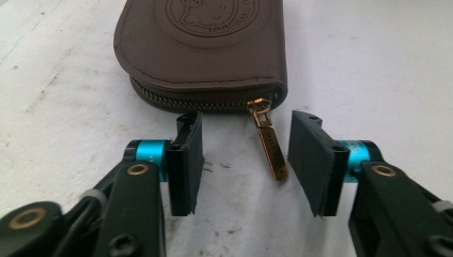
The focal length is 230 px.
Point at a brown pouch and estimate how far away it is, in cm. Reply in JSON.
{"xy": [200, 47], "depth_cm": 10.7}
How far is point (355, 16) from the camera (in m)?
0.160
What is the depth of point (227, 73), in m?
0.101
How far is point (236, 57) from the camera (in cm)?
10.5
